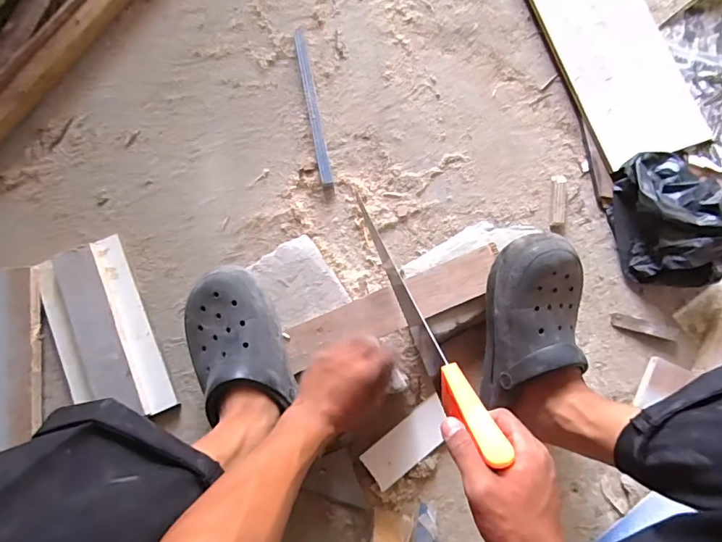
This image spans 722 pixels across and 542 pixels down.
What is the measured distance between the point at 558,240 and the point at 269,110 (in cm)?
48.0

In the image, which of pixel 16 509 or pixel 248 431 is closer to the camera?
pixel 16 509

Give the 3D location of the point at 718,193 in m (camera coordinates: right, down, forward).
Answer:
(0.475, -0.103, 0.607)

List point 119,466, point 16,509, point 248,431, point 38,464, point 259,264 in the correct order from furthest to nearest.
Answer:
point 259,264 > point 248,431 > point 119,466 > point 38,464 > point 16,509

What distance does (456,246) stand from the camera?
0.629m

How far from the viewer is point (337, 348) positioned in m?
0.532

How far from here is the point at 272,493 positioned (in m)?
0.344

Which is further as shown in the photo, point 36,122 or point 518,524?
point 36,122

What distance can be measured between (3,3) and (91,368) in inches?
23.72

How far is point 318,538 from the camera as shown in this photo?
0.613 metres

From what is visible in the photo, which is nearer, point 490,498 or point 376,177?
point 490,498

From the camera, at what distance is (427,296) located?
585 millimetres

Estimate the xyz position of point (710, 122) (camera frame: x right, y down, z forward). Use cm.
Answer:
(55.0, -23.3, 71.7)

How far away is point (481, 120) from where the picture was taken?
721mm

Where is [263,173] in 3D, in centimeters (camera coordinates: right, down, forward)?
(-15.2, -15.2, 71.1)

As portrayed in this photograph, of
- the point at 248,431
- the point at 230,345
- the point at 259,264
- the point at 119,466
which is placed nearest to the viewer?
the point at 119,466

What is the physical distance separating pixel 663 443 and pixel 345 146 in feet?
1.823

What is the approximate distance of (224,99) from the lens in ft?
2.409

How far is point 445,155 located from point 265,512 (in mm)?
565

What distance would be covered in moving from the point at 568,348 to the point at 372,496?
1.101 ft

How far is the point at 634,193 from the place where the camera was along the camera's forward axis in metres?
0.647

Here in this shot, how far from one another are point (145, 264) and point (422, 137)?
0.472 meters

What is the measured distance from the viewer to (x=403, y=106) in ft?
2.395
